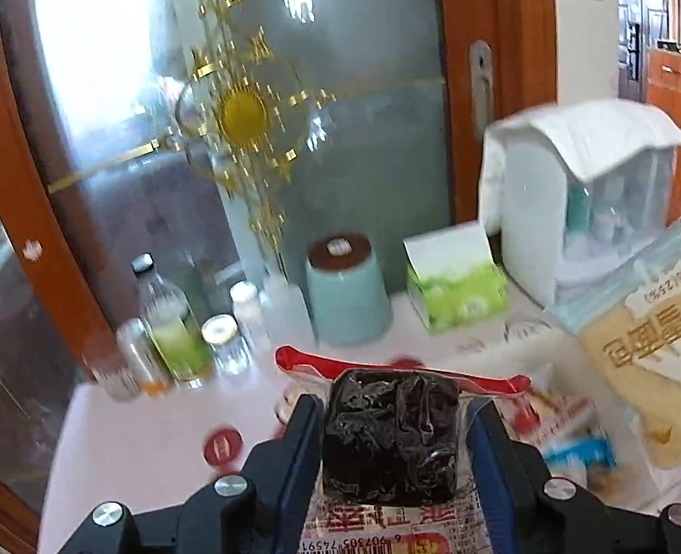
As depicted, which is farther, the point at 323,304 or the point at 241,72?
the point at 323,304

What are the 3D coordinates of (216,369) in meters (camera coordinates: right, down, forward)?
(-0.188, 0.135, 0.606)

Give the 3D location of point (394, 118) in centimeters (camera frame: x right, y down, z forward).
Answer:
(7.3, -22.9, 58.0)

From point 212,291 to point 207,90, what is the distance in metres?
0.300

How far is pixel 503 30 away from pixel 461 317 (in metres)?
0.433

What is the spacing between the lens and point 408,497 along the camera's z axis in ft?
0.361

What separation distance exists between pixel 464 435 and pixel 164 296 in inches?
19.76

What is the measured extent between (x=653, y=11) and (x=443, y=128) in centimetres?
243.5

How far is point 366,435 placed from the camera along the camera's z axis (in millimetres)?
117

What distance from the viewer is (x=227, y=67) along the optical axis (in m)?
0.483

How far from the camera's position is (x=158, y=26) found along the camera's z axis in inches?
17.05

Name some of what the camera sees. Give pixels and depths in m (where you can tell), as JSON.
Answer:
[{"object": "green tissue box", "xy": [455, 285], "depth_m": 0.576}, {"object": "white covered appliance", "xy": [584, 192]}, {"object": "teal canister", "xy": [343, 288], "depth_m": 0.550}]

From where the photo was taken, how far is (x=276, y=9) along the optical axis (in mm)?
463

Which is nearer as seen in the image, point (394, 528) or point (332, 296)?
point (394, 528)

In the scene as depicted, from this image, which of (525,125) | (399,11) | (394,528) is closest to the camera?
(394,528)

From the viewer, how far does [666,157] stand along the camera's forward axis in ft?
1.528

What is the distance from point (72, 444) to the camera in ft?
1.704

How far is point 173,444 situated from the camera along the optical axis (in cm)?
50.2
